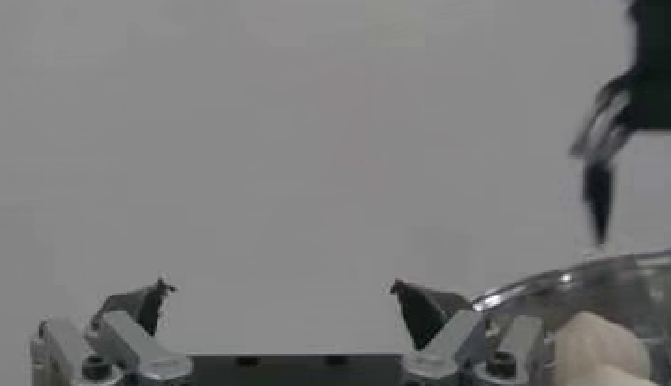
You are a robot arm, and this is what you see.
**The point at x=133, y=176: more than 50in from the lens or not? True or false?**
false

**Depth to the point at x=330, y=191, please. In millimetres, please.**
approx. 694mm

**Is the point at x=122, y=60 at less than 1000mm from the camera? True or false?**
true

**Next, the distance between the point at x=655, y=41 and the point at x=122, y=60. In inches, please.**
approx. 19.7in

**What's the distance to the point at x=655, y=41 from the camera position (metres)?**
approx. 0.419m

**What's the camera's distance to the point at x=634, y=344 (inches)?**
approx. 19.6in

